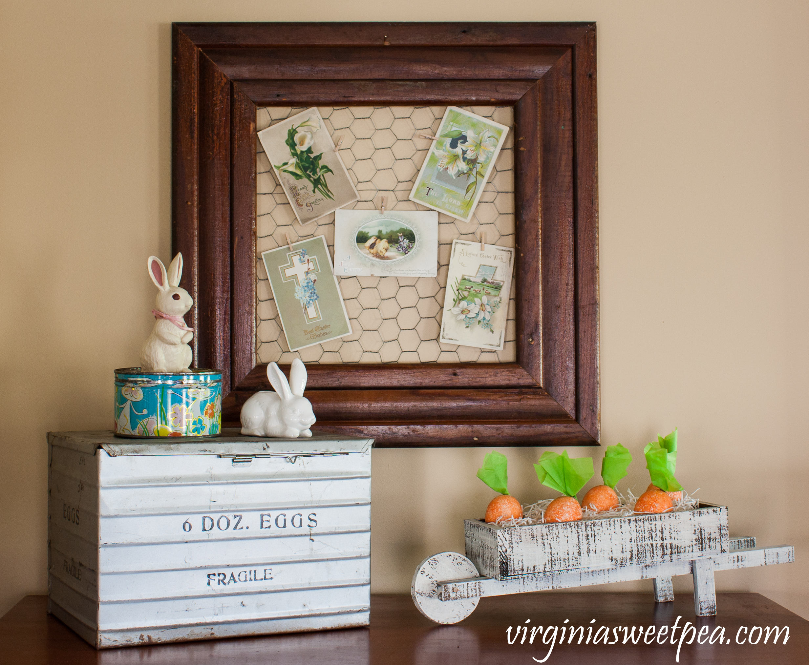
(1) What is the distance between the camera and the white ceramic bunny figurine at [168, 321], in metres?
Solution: Approx. 1.11m.
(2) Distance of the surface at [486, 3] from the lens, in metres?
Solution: Approx. 1.27m.
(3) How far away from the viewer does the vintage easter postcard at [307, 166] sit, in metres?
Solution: Approx. 1.26m.
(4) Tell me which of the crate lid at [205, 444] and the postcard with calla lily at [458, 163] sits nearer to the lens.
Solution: The crate lid.
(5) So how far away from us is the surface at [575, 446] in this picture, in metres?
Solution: Approx. 1.25m.
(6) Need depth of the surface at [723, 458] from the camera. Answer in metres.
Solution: Approx. 1.27m.
